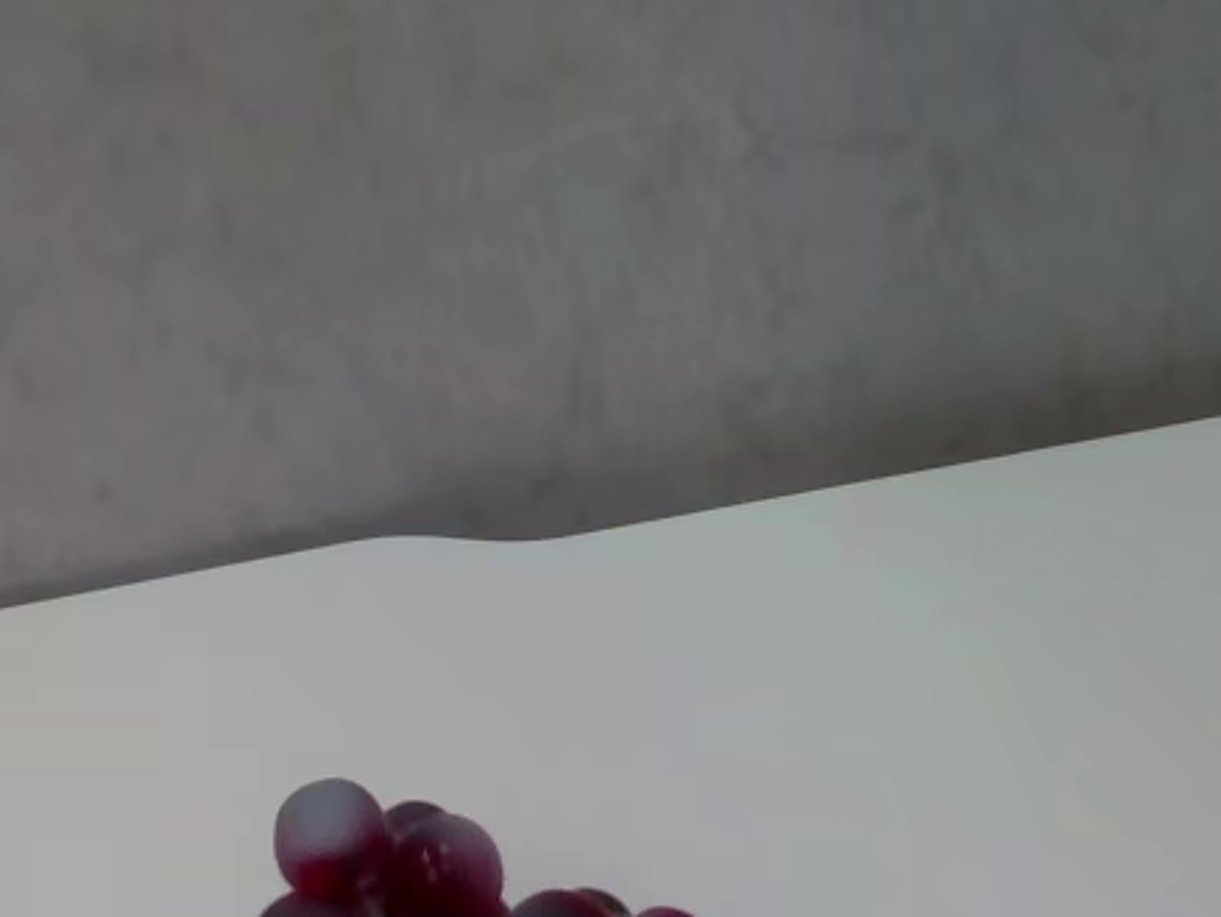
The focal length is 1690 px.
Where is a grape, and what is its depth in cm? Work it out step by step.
Location: (330, 840)
Endpoints: (288, 798), (367, 877)
Size in pixels = √((367 - 288)² + (877 - 798)²) = 112 px
True size ≈ 1.6 cm
Depth = focal length · true size / size in pixels = 1690 · 1.6 / 112 = 24.1 cm
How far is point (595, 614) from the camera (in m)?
0.45
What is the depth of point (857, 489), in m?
0.50
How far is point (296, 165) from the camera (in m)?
0.48
